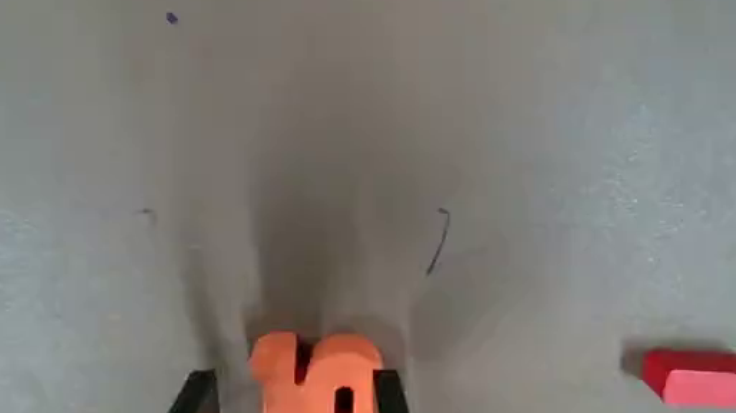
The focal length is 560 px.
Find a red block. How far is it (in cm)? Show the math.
Pixel: (689, 379)
Edge pixels: (706, 406), (708, 351)
Apparent span = sqrt((708 - 706)^2 + (406 - 351)^2) = 55 px
Physical span: about 1.6 cm
Distance from the camera = focal length * physical span / apparent span = 560 * 1.6 / 55 = 16.3 cm
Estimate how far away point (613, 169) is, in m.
0.159
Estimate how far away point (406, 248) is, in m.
0.164
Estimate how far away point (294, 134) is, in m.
0.157
